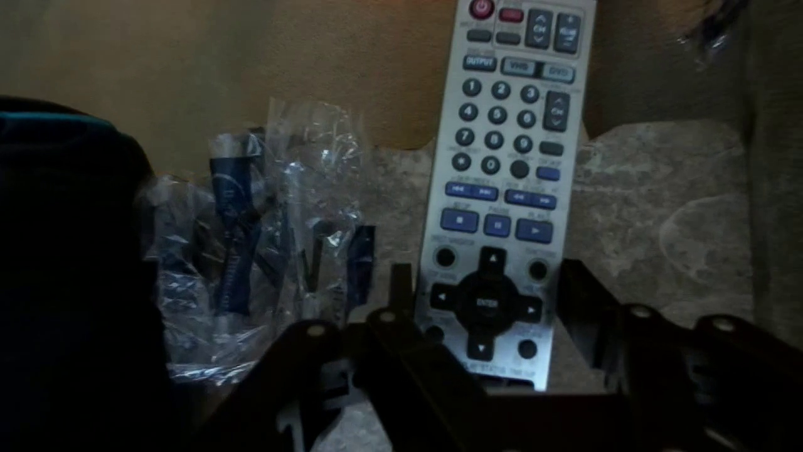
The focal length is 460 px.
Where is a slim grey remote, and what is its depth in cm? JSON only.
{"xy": [502, 188], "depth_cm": 16.3}
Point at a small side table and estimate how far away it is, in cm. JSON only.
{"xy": [684, 214], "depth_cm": 25.0}
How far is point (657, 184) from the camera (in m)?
0.256
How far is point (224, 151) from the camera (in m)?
0.326
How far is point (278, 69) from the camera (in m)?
1.147
